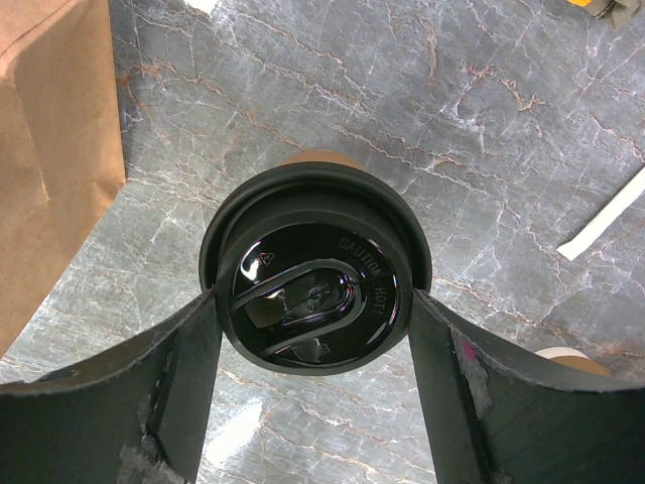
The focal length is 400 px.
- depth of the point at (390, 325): 14.5 centimetres
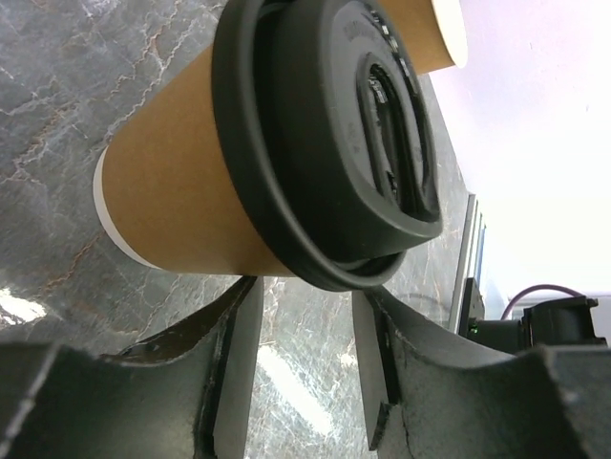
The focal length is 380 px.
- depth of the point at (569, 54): 52.3 centimetres
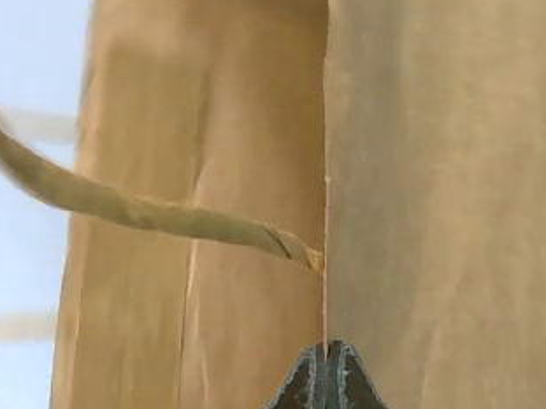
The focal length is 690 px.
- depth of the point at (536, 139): 22.1 centimetres
